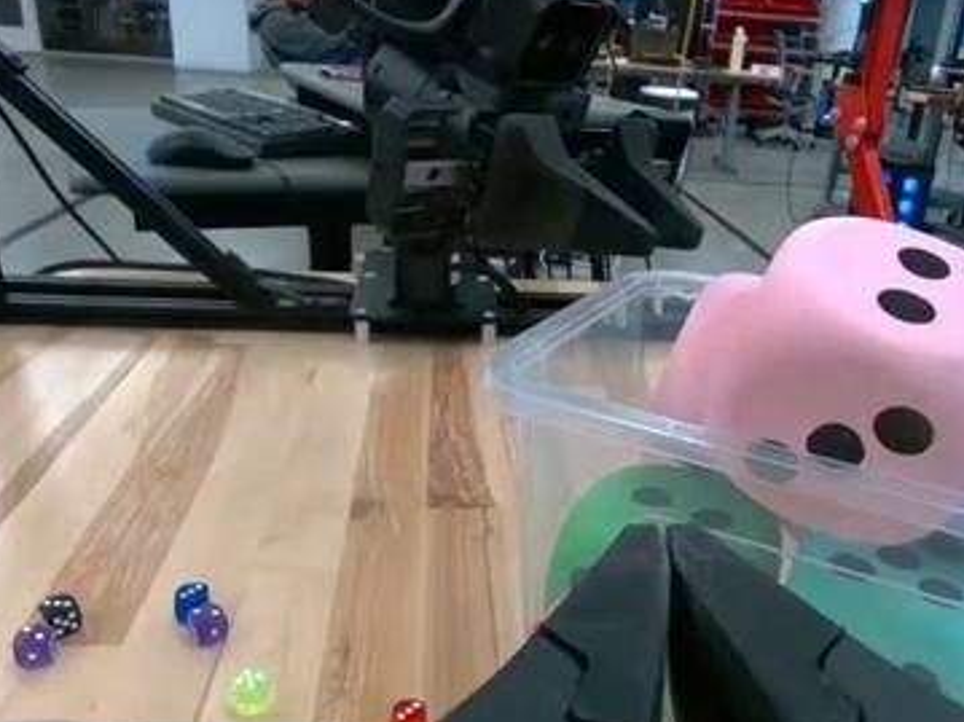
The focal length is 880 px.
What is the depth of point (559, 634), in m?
0.074
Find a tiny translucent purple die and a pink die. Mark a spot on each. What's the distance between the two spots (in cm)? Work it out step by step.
Tiny translucent purple die: at (33, 642), depth ≈ 36.4 cm
Pink die: at (857, 361), depth ≈ 24.7 cm
Offset across the image ≈ 32.8 cm
Depth offset = 36.4 − 24.7 = 11.7 cm
Total distance = √(offset across the image² + depth offset²) = √(32.8² + 11.7²) = 34.8 cm
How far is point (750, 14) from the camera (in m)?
4.793
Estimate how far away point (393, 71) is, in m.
0.439
